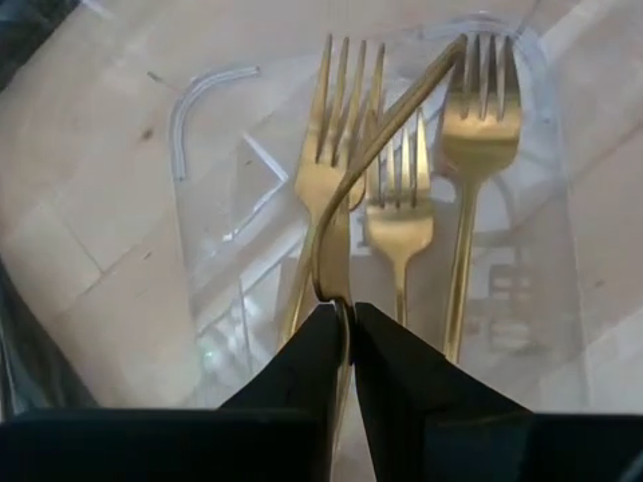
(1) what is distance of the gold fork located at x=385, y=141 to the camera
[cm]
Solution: 15.0 centimetres
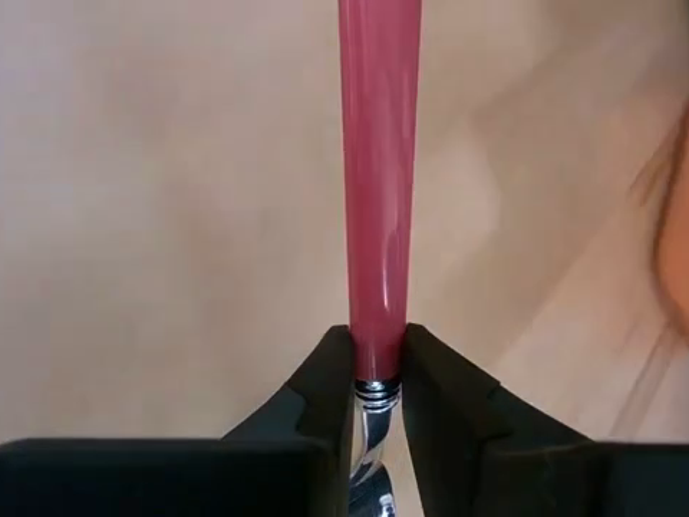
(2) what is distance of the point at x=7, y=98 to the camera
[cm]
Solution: 10.4 centimetres
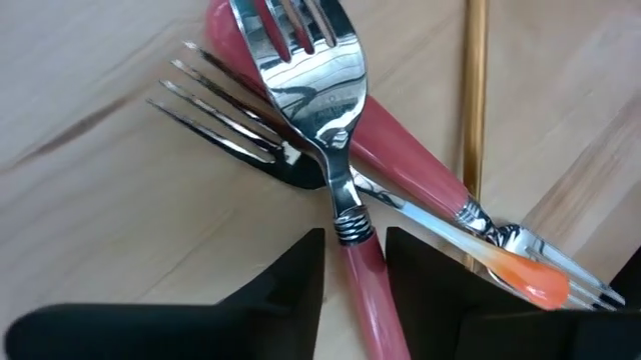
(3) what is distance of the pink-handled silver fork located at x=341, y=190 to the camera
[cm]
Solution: 9.2 centimetres
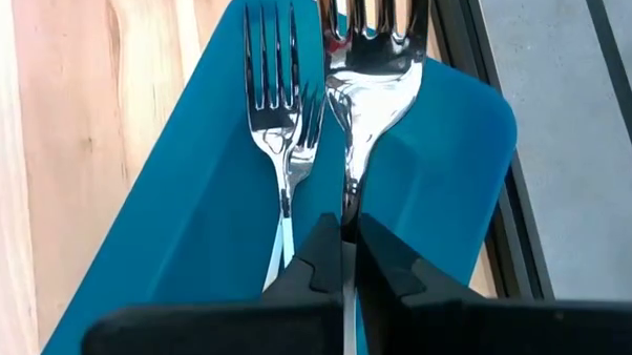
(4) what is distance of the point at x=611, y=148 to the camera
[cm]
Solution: 109.1 centimetres
